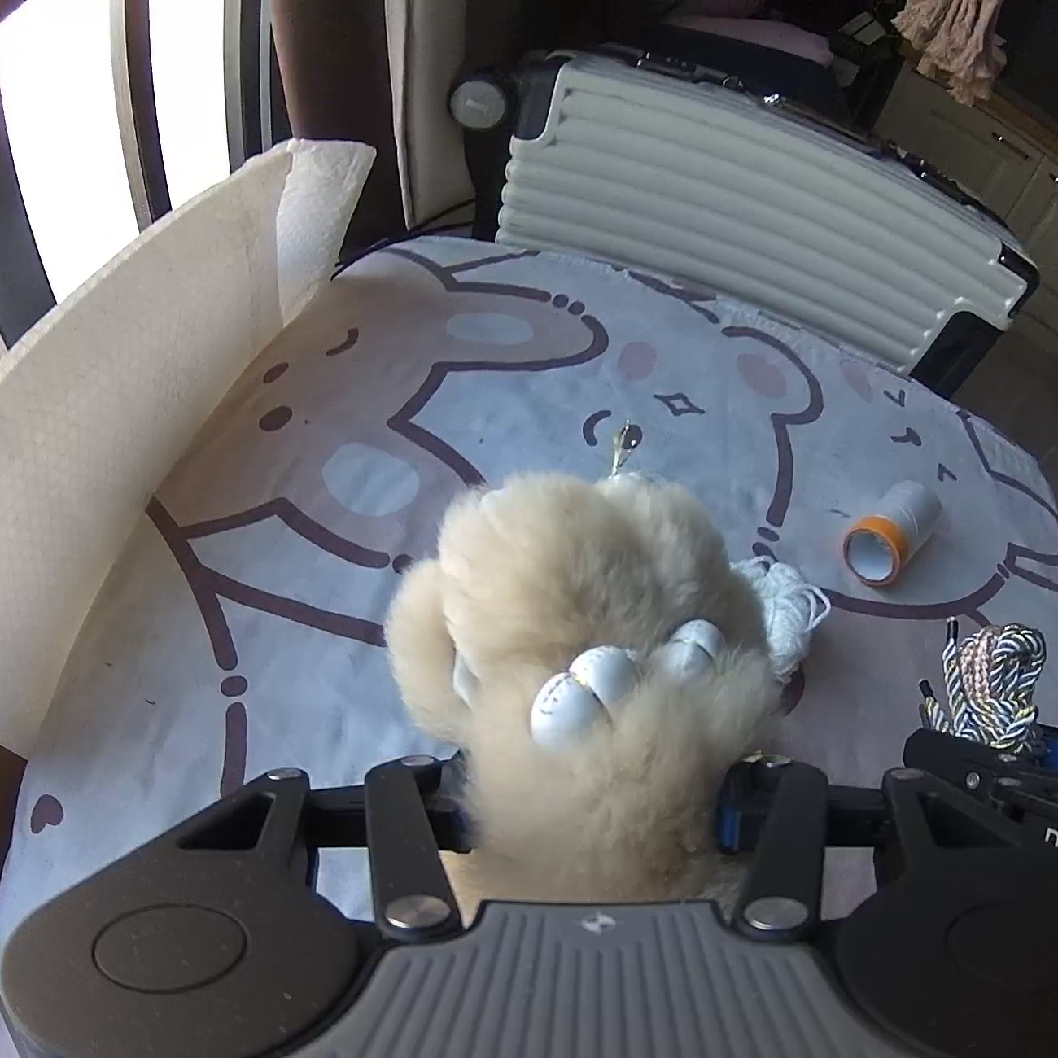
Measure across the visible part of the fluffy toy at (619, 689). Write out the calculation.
True size ~ 7.8 cm
Endpoints: (404, 698), (779, 684)
Apparent size = sqrt((779 - 404)**2 + (698 - 684)**2) = 375 px
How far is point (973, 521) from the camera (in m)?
0.439
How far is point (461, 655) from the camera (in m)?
0.114
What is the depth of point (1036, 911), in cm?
5.0
